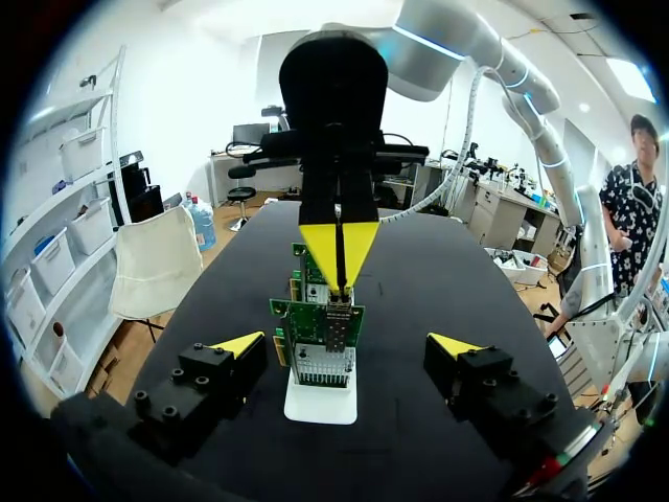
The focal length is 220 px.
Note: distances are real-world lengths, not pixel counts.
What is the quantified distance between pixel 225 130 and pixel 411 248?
3.088 metres

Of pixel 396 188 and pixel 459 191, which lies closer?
pixel 459 191

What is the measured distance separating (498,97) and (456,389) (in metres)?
3.712

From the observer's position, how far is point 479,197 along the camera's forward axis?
5.891ft

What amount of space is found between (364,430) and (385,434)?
0.078 feet

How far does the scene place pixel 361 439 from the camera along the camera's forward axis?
172 mm

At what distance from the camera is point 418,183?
2706mm

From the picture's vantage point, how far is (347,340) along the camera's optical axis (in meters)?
0.156

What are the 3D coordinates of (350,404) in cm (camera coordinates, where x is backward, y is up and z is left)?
(-20.7, -16.7, -0.7)

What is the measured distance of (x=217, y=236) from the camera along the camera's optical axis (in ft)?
6.418

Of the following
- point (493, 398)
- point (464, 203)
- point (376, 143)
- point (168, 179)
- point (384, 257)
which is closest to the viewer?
point (493, 398)

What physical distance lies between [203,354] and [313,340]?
0.344ft

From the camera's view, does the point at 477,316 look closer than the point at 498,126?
Yes

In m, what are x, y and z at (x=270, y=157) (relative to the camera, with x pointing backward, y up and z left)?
(-0.146, 0.073, 0.055)

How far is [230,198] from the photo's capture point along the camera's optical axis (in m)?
1.935

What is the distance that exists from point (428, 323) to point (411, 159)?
0.264 m

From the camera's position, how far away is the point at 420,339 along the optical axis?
0.298 meters

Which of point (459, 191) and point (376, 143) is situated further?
point (459, 191)

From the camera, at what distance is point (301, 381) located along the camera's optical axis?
0.622 feet

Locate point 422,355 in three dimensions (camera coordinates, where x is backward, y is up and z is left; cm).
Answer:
(-27.4, -13.9, -11.0)

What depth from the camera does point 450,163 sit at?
2311 millimetres

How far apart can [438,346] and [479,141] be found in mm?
3374

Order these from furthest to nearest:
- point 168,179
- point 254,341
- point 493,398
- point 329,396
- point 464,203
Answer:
point 464,203 > point 168,179 > point 329,396 > point 254,341 > point 493,398
